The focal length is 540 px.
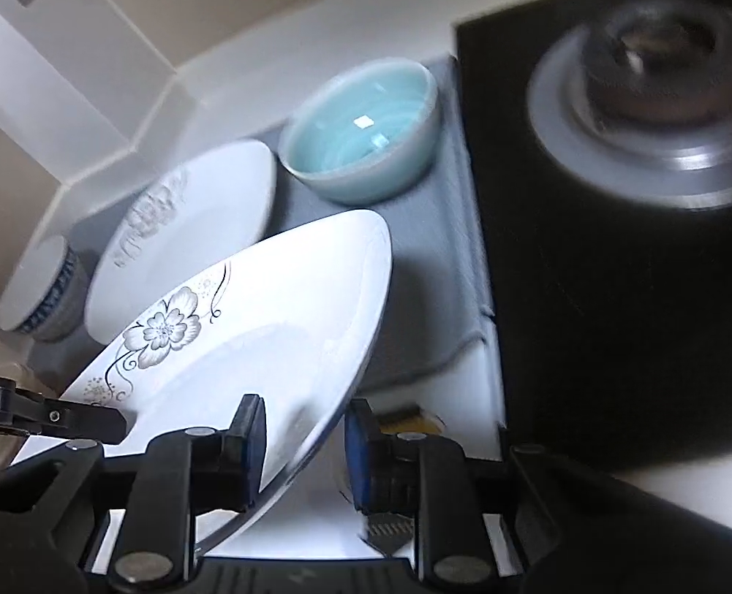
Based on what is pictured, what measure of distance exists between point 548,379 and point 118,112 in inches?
21.45

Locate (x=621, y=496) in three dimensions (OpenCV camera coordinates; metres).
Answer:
(0.039, 0.030, 0.073)

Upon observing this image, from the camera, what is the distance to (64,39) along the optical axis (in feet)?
1.633

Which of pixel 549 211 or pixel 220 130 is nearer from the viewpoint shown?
pixel 549 211

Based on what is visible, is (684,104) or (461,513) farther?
(684,104)

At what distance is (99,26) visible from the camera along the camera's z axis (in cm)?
54.1

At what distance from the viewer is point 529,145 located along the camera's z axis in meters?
0.340

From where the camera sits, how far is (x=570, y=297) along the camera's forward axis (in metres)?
0.273

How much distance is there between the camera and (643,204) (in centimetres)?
27.7

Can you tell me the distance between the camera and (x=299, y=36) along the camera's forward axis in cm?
58.3

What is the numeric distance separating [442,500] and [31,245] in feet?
2.172

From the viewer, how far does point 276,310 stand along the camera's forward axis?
236 mm

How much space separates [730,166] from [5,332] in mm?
680

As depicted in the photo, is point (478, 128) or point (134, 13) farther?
point (134, 13)

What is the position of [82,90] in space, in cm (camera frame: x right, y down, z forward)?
(-30.9, -23.0, 52.0)

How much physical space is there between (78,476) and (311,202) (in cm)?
36.1

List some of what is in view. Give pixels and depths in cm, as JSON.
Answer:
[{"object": "black gas hob", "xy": [689, 258], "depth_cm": 24.8}]

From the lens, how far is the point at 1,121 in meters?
0.546
